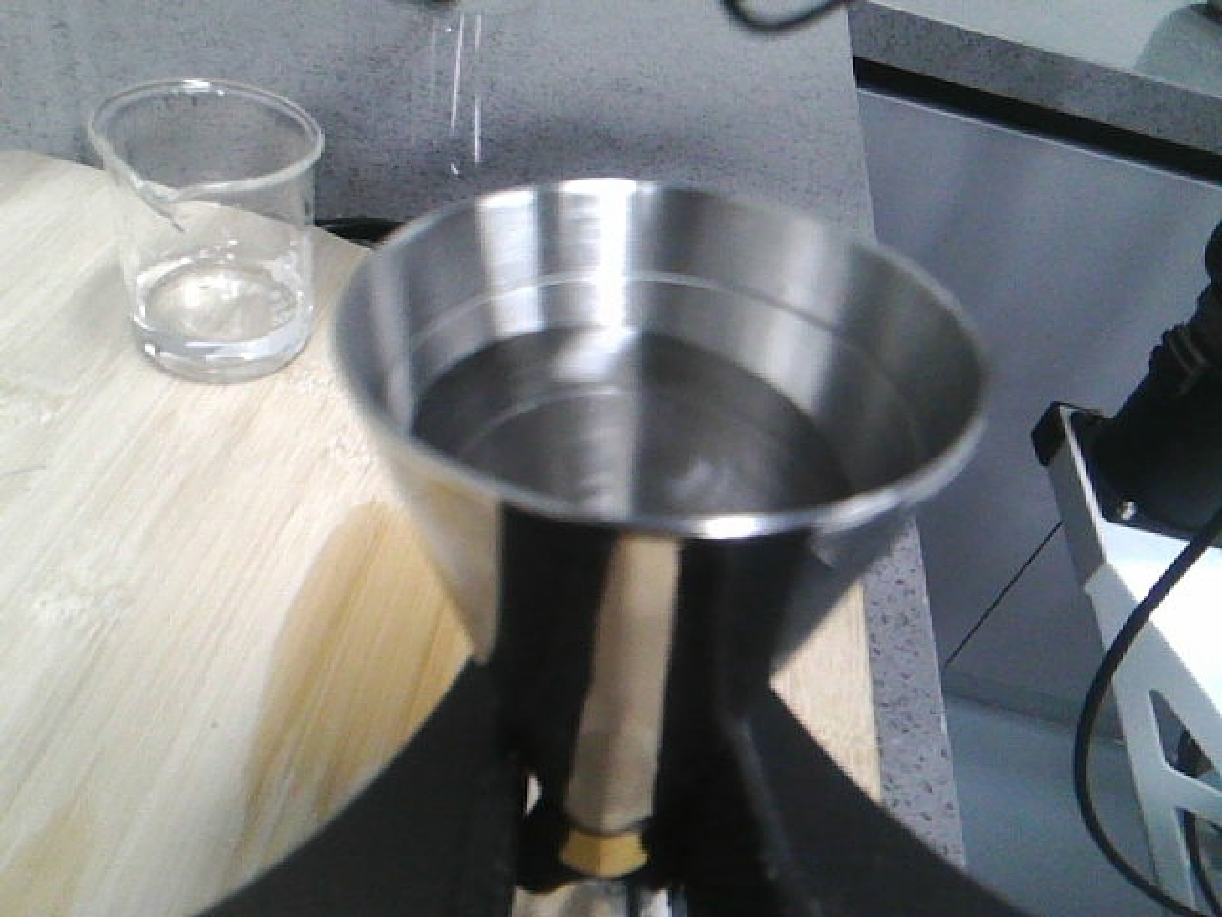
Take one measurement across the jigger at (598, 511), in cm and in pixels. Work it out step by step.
True size ≈ 4.1 cm
Edge pixels: (344, 371), (811, 629)
Size in the image = √((811 - 344)² + (629 - 371)²) = 534 px
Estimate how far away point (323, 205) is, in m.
0.347
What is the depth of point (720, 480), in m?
0.106
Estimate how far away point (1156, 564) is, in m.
0.388
